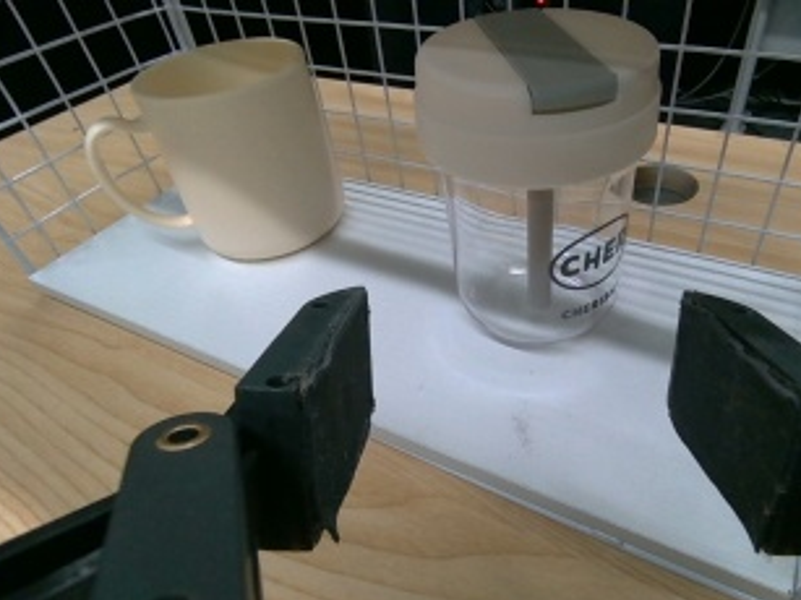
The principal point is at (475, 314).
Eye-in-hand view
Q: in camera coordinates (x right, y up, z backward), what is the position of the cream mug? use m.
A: (-0.108, 0.094, -0.243)
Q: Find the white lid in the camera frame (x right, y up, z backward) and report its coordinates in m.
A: (0.007, 0.050, -0.168)
